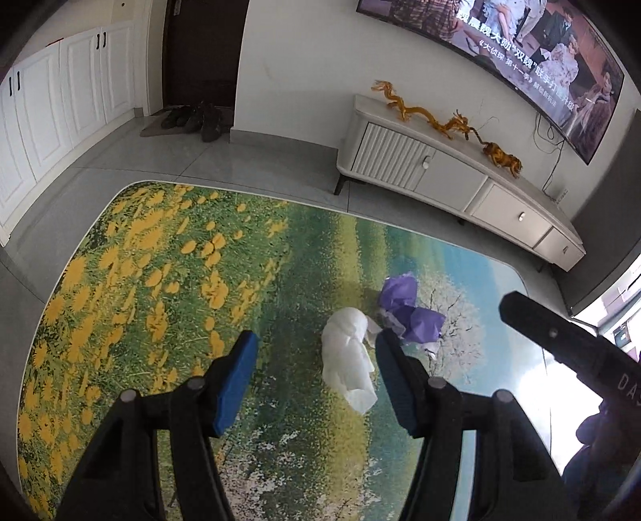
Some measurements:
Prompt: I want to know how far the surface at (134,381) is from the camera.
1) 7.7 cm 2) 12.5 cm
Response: 2

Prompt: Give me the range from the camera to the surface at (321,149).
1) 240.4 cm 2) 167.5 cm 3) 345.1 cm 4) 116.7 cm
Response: 4

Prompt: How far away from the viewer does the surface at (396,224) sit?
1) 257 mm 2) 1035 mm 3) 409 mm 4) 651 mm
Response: 2

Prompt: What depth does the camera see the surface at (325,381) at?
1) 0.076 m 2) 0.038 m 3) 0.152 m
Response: 3

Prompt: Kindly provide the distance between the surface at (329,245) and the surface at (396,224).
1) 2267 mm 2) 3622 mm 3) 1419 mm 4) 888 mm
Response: 4

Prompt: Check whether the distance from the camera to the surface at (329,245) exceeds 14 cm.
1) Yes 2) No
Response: 1

